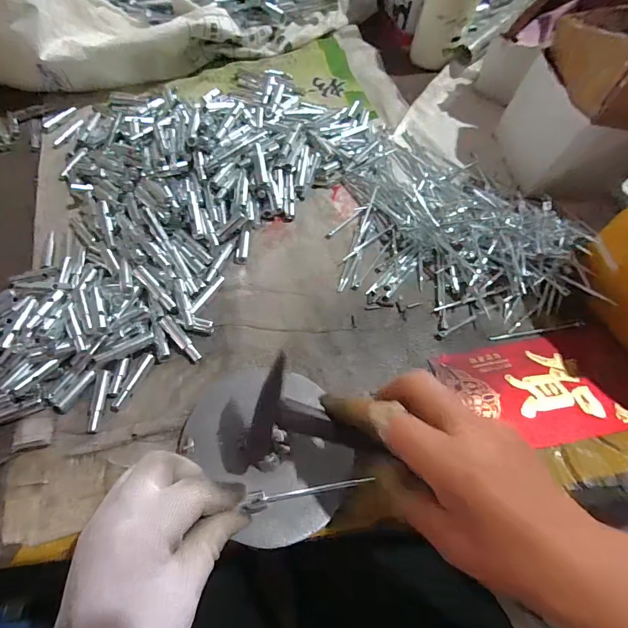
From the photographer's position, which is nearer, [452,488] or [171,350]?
[452,488]

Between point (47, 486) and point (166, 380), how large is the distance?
0.11 meters

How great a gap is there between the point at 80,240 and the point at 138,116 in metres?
0.17

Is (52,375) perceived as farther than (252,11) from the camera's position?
No

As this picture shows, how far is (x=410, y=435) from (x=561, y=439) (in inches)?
6.86

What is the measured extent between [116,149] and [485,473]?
47.8cm

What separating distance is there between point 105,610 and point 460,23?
0.72 meters

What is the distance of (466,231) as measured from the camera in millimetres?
405

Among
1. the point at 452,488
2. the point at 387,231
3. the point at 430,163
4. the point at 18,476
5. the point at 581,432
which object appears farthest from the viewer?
the point at 430,163

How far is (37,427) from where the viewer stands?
0.28m

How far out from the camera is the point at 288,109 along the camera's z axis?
0.49 metres

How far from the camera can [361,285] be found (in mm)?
392

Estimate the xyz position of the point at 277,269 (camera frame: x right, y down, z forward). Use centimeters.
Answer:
(-4.1, -4.6, 39.4)

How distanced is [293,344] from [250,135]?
254mm

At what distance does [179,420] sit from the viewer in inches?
11.79

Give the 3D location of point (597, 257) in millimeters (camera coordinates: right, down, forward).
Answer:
(248, -51, 388)

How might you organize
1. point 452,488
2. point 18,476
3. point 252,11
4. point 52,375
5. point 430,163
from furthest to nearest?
point 252,11 → point 430,163 → point 52,375 → point 18,476 → point 452,488

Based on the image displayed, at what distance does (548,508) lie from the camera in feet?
0.70

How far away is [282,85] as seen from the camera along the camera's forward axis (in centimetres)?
51.8

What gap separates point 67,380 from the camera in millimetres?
299

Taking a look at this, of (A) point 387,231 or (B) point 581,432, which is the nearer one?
(B) point 581,432

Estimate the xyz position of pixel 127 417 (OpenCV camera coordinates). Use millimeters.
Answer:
(-153, 84, 294)

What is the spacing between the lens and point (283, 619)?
42.5cm
